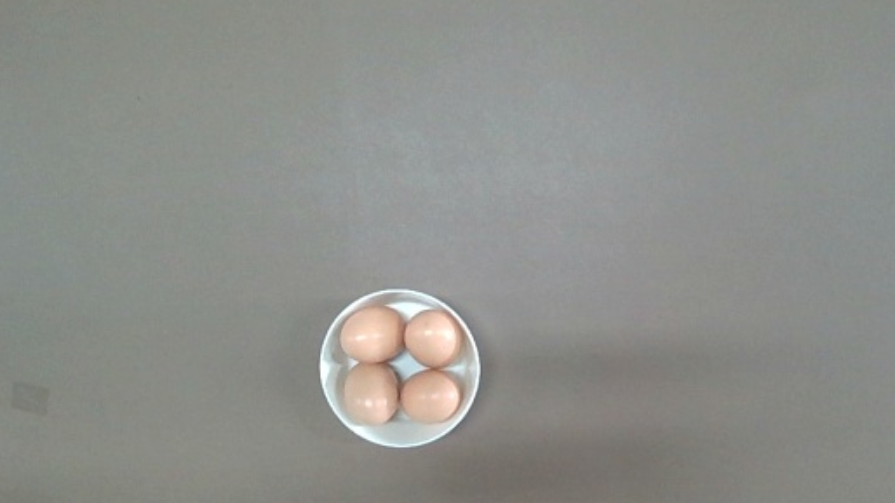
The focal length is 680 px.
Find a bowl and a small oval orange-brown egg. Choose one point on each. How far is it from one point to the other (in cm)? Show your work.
Bowl: pixel (403, 432), depth ≈ 51.6 cm
Small oval orange-brown egg: pixel (430, 392), depth ≈ 50.5 cm
Gap in the image plane ≈ 3.9 cm
Depth gap = 51.6 - 50.5 = 1.1 cm
Straight-line distance = √(gap in the image plane² + depth gap²) = √(3.9² + 1.1²) = 4.1 cm
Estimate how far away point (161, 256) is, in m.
0.54
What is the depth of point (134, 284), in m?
0.54
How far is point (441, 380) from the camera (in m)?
0.51
